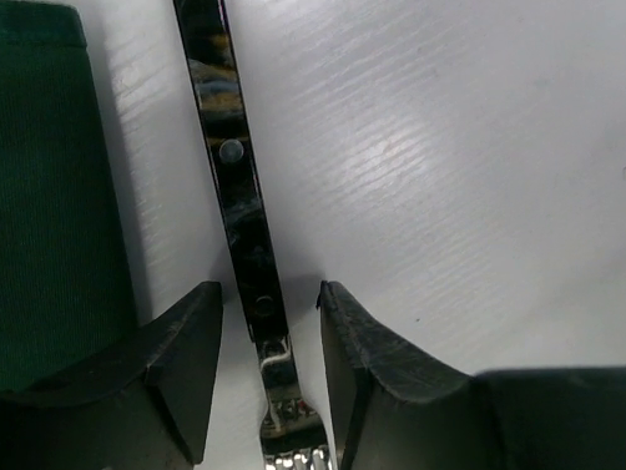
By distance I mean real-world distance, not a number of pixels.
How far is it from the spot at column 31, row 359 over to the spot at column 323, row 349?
approx. 8 centimeters

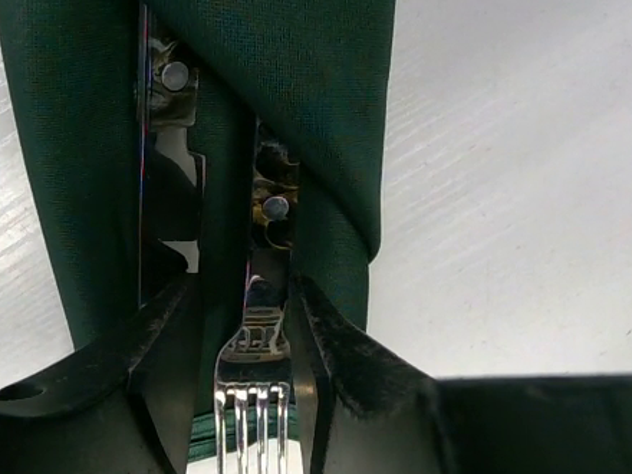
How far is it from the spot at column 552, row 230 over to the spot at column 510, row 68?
approx. 7 centimeters

